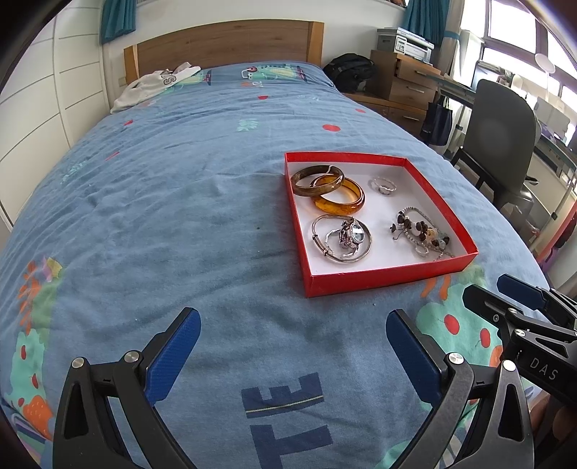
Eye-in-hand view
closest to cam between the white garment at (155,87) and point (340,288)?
Point (340,288).

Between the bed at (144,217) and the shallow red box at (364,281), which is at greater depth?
The bed.

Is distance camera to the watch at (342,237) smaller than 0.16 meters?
No.

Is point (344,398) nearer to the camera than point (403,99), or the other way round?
Point (344,398).

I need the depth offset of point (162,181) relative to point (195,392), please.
Approximately 0.163 meters.

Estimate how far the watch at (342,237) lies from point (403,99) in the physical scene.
Approximately 1.743 meters.

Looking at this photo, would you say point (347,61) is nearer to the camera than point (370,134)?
No.

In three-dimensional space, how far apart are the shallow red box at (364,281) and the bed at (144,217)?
Approximately 0.278 meters.

